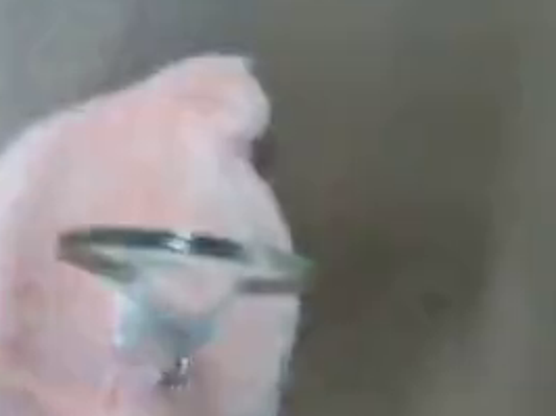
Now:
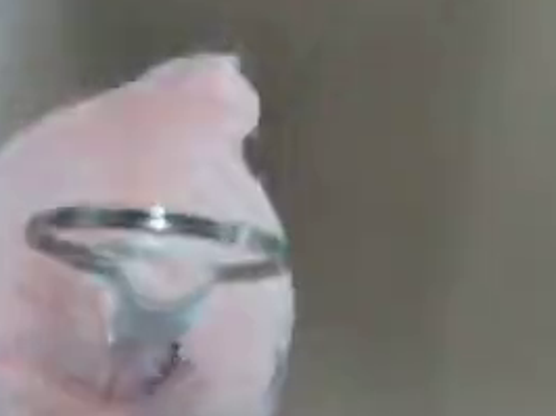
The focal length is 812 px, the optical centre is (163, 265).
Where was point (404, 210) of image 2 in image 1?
out of view
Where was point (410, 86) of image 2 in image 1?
out of view
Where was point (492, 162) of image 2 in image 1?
out of view
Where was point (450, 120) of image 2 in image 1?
out of view
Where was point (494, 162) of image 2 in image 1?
out of view
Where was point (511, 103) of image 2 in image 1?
out of view
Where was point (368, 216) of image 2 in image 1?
out of view
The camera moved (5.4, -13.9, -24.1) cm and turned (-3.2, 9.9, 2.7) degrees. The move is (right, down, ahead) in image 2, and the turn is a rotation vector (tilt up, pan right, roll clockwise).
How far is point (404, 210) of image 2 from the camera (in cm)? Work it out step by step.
Match in image 1: out of view, so can't triangulate
Depth by eye ≈ 43.8 cm
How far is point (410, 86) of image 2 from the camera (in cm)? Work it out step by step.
Match in image 1: out of view, so can't triangulate
Depth by eye ≈ 42.1 cm
